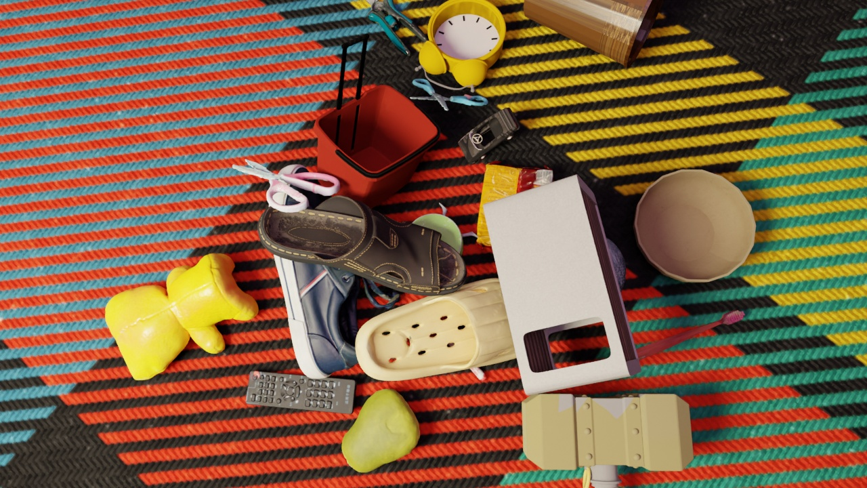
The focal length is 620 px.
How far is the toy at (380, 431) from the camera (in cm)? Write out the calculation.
Opposite edges: (341, 451), (413, 412)
True size across the line of sight ≈ 10.7 cm
Size in the image = √((413 − 341)² + (451 − 412)²) = 82 px
Depth = focal length × true size / size in the image = 620 × 10.7 / 82 = 80.9 cm
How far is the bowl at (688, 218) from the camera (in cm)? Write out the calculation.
Opposite edges: (634, 225), (755, 225)
True size across the line of sight ≈ 16.2 cm
Size in the image = 755 − 634 = 121 px
Depth = focal length × true size / size in the image = 620 × 16.2 / 121 = 83.0 cm
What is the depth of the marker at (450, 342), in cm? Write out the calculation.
Opposite edges: (444, 295), (444, 373)
True size across the line of sight ≈ 10.5 cm
Size in the image = 373 − 295 = 78 px
Depth = focal length × true size / size in the image = 620 × 10.5 / 78 = 83.5 cm
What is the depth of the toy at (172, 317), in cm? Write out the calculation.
Opposite edges: (122, 355), (253, 297)
True size across the line of sight ≈ 19.6 cm
Size in the image = √((253 − 122)² + (355 − 297)²) = 143 px
Depth = focal length × true size / size in the image = 620 × 19.6 / 143 = 85.0 cm
